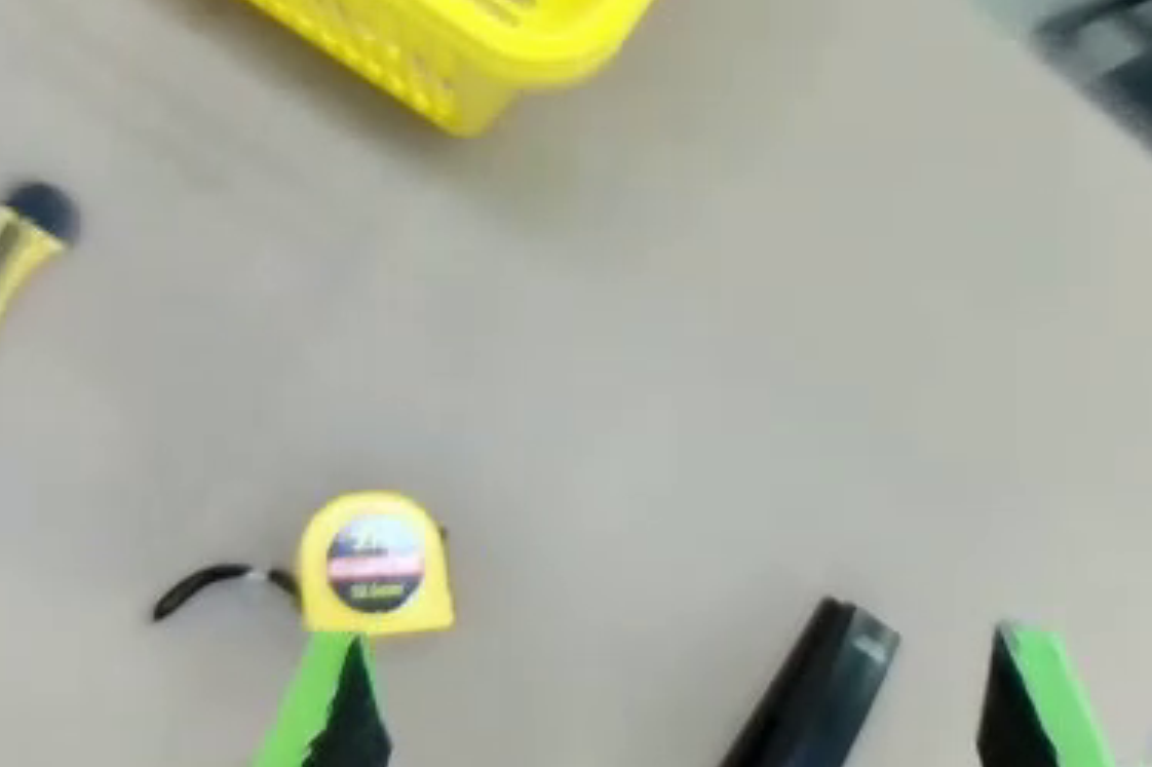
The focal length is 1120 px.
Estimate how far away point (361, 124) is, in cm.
47.2
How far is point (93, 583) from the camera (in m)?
0.413
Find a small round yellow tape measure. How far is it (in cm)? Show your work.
Position in the image: (374, 549)
Edge pixels: (365, 492), (378, 634)
Span in pixels = sqrt((378 - 365)**2 + (634 - 492)**2) = 143 px
True span ~ 5.7 cm
Distance from the camera = focal length * true span / span in pixels = 1120 * 5.7 / 143 = 44.6 cm
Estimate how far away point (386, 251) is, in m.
0.467
